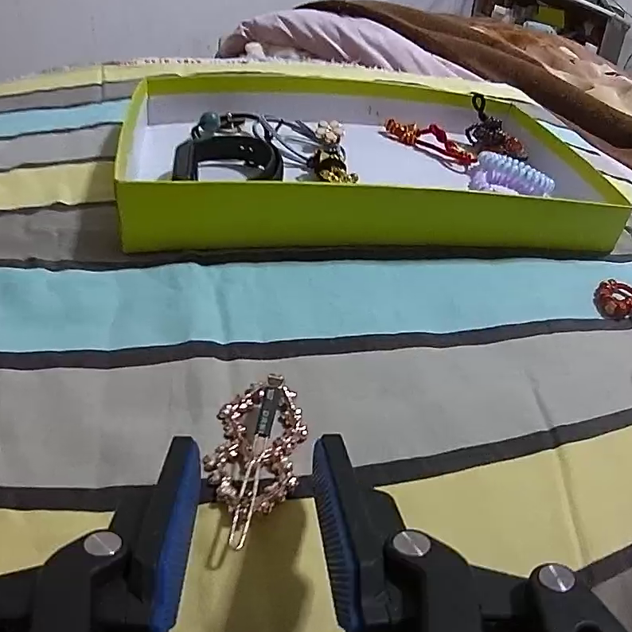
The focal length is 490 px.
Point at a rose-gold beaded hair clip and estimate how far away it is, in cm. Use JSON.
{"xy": [250, 453], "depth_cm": 13.7}
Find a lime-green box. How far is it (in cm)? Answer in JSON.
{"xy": [404, 198], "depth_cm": 19.5}
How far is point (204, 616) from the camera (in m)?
0.105
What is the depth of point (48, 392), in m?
0.150
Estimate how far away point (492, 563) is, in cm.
11.6
